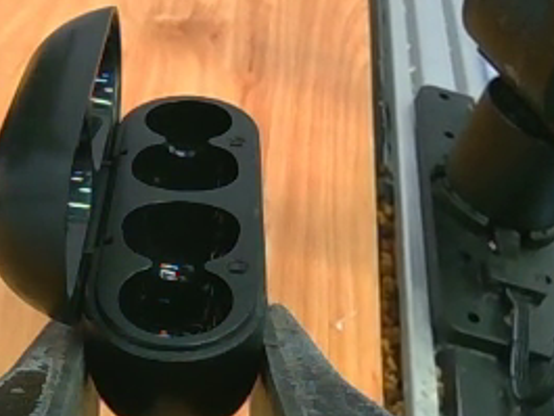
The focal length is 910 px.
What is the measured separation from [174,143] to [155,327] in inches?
1.23

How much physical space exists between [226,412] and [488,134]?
358 millimetres

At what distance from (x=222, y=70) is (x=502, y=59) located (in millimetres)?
166

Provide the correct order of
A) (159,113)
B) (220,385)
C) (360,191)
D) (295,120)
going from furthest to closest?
(295,120), (360,191), (159,113), (220,385)

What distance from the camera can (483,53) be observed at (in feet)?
1.350

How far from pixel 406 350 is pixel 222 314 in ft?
0.920

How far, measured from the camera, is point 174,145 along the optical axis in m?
0.139

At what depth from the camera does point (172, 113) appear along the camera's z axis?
14.5 centimetres

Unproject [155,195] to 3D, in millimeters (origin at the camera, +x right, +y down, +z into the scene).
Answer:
(-17, -2, 126)

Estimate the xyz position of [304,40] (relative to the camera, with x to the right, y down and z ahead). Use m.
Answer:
(0.015, -0.103, 0.561)

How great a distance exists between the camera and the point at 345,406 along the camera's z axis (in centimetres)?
9.8

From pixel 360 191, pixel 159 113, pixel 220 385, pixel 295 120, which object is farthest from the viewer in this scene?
pixel 295 120

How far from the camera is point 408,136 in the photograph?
51.3 cm

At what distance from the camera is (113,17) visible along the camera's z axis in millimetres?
139

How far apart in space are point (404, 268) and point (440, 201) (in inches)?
1.91

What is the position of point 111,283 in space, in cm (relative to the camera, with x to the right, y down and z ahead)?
(-2.1, 1.0, 11.5)

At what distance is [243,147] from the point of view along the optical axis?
0.461 ft

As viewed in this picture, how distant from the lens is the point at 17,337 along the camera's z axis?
12.86 inches

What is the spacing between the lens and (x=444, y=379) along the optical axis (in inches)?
15.18

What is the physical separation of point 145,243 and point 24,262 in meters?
0.023

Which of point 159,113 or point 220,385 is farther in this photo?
point 159,113

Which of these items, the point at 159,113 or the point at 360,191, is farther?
the point at 360,191
